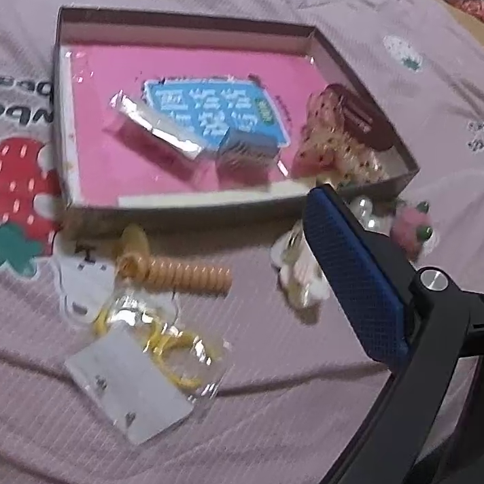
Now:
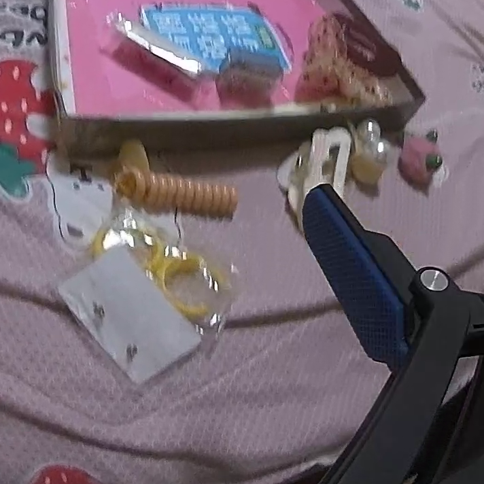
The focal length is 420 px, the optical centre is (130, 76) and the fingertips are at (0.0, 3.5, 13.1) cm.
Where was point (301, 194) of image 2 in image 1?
[292, 274]
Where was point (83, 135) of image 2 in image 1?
[88, 219]
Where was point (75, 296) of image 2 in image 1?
[79, 369]
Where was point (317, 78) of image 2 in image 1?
[313, 156]
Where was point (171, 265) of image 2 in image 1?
[168, 341]
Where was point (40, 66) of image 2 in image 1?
[46, 145]
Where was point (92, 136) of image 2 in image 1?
[96, 220]
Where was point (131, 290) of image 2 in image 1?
[130, 367]
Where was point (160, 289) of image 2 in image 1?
[157, 364]
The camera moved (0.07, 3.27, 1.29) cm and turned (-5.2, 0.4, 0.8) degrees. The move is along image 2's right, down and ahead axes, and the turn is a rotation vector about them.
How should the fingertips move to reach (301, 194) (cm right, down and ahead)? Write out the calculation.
In image 1: (292, 274)
Lens distortion: too large to triangulate
Depth ≈ 24.2 cm
Right of the camera ≈ 10.8 cm
Down from the camera ≈ 7.5 cm
From the fingertips = (right, down, depth) - fingertips = (10.8, 7.5, 24.2) - (0.0, 3.5, 13.1) = (10.8, 4.0, 11.1) cm
If I closed now, would that point be between the fingertips? no
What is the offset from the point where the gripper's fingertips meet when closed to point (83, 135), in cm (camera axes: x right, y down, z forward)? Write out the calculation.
In image 1: (88, 219)
Lens distortion: too large to triangulate
Depth ≈ 24.1 cm
Right of the camera = (x - centre x) · depth / focal length = (83 - 130) · 24.1 / 420 = -2.7 cm
Down from the camera = (y - centre y) · depth / focal length = (135 - 76) · 24.1 / 420 = 3.4 cm
From the fingertips = (right, down, depth) - fingertips = (-2.7, 3.4, 24.1) - (0.0, 3.5, 13.1) = (-2.7, -0.1, 11.0) cm
If I closed now, would that point be between the fingertips? no
